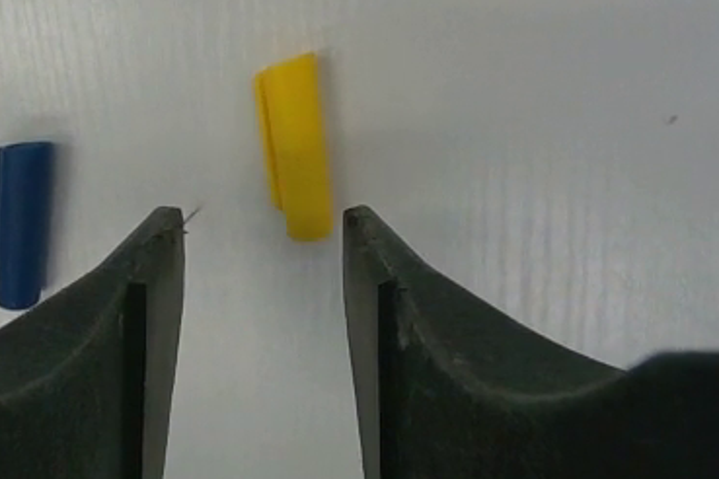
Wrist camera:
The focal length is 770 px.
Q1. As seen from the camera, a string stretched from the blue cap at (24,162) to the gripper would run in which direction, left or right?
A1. Right.

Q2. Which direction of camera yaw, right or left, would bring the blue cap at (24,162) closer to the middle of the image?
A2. Left.

